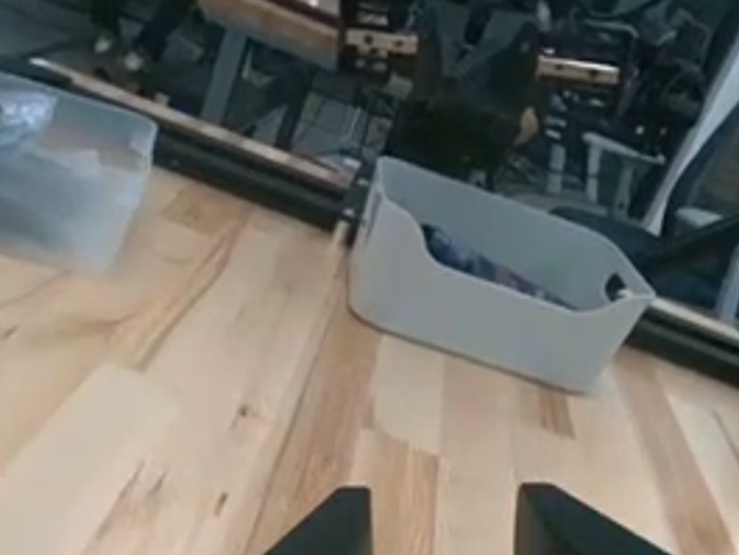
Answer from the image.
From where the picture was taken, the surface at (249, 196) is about 75.0 centimetres away.
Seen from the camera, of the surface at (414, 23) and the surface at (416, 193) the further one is the surface at (416, 193).
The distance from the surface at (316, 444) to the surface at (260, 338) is 10.4 centimetres.
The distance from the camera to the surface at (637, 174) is 306.8 centimetres.
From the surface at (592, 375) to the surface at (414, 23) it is 25.8 centimetres.
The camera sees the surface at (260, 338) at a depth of 52.6 centimetres.
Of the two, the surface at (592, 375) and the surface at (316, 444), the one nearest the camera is the surface at (316, 444).
